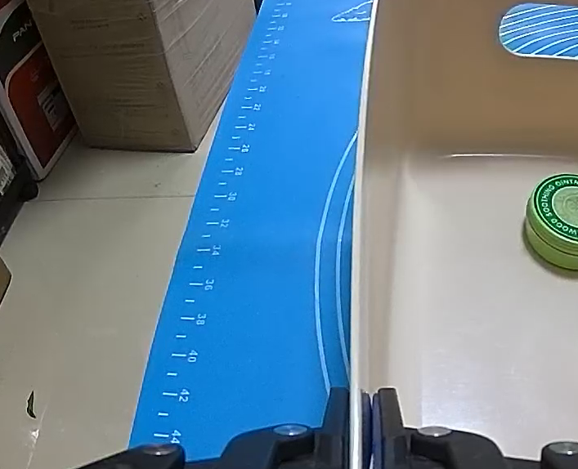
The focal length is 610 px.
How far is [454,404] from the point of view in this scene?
22.2cm

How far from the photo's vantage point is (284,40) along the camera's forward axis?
428 millimetres

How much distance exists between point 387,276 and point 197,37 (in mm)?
860

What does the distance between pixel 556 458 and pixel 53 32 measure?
103.1 centimetres

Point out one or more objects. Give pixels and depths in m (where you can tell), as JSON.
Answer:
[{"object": "beige bin", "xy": [365, 180]}, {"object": "green round tin", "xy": [575, 222], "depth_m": 0.257}]

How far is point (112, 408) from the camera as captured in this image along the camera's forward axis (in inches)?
30.26

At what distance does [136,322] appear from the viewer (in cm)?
85.9

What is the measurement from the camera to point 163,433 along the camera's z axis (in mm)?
242

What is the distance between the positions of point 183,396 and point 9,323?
0.751m

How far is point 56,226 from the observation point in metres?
1.013

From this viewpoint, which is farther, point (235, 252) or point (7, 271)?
point (7, 271)

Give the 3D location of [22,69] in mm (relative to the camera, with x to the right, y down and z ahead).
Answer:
(-473, -288, 974)

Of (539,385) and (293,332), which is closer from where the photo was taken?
(539,385)

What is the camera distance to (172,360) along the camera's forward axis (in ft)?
0.867

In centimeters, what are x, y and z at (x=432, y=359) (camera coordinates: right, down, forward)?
(5.8, 5.1, 23.9)

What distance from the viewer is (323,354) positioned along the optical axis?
252 millimetres

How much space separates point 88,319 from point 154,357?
654 mm

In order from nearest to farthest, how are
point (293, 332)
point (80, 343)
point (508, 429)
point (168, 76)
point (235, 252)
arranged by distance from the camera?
point (508, 429) → point (293, 332) → point (235, 252) → point (80, 343) → point (168, 76)
